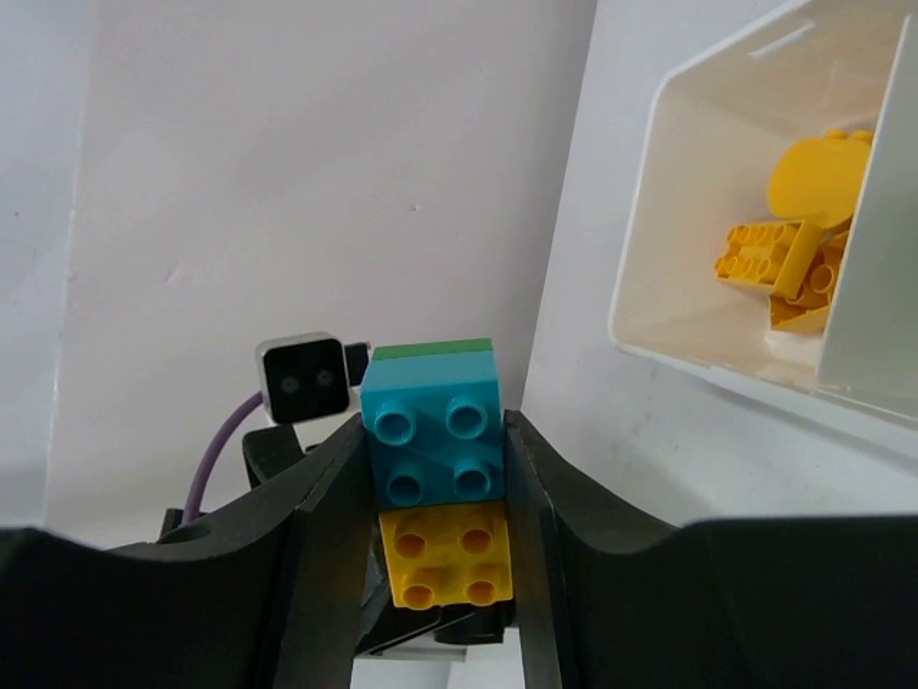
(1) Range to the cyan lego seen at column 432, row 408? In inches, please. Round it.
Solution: 5
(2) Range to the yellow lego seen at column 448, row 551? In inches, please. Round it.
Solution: 5
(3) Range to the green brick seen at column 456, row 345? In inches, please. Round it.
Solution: 6
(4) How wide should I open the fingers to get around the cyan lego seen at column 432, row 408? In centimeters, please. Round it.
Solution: 3
